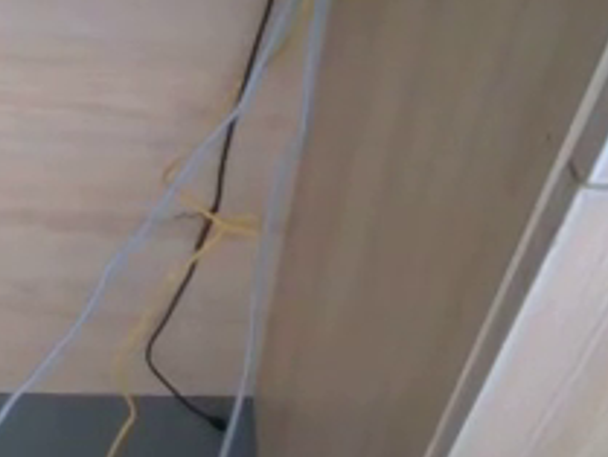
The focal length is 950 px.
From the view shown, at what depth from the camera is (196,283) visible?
1.157 metres

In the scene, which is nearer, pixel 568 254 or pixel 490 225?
pixel 568 254

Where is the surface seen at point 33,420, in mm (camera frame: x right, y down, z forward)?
(-352, 256, 1248)

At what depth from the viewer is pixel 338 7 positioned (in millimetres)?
857

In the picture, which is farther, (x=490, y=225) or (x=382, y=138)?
(x=382, y=138)

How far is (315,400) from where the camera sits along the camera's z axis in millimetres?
884

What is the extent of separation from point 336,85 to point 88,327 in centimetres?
52.0

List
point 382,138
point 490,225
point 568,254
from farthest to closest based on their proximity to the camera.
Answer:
point 382,138 → point 490,225 → point 568,254

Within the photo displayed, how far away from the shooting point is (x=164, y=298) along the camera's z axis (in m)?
1.178

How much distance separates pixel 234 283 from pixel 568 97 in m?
0.791

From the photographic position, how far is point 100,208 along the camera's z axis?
106.7 cm

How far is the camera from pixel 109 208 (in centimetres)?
106.7

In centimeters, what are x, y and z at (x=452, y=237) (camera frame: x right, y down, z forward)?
(7.9, 0.6, 52.8)

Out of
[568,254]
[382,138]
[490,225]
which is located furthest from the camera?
[382,138]

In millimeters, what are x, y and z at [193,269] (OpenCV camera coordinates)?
(-126, 51, 1142)

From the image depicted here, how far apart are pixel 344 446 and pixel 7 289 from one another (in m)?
0.556

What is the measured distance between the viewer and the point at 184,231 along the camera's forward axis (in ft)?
3.612

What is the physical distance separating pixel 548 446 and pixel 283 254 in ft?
1.967

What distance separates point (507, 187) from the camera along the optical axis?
0.457 metres

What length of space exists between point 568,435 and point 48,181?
2.235ft

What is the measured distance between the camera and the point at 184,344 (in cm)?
123.4

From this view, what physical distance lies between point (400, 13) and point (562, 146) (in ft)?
0.920
